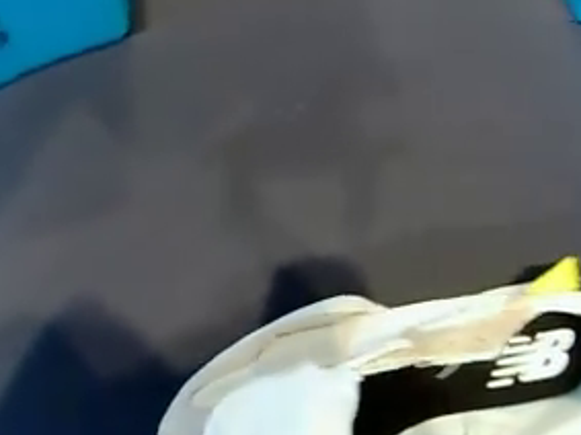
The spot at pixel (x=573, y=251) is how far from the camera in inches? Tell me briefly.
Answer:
That's 11.2 inches.
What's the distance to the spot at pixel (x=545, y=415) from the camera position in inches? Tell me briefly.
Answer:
Roughly 7.9 inches.
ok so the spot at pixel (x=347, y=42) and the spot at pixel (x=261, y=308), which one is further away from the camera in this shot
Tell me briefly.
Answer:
The spot at pixel (x=347, y=42) is farther.
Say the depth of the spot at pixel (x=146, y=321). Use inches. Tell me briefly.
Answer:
The camera is 10.5 inches from the spot at pixel (x=146, y=321).
